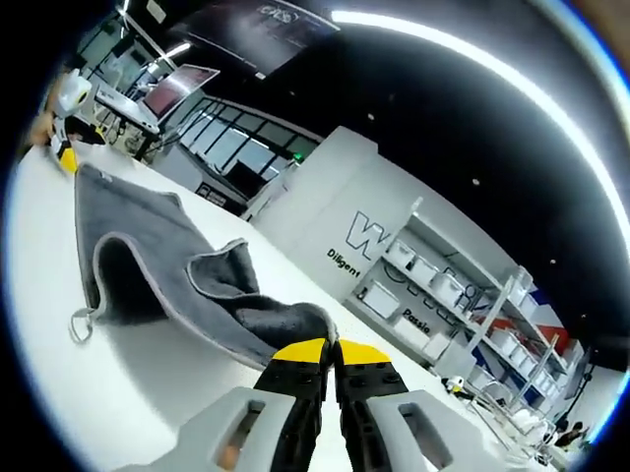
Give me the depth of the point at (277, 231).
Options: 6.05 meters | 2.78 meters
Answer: 2.78 meters
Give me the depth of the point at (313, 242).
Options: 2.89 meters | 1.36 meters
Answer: 2.89 meters
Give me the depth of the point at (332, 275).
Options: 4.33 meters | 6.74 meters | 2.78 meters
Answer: 2.78 meters
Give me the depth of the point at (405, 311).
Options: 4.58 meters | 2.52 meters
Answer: 2.52 meters
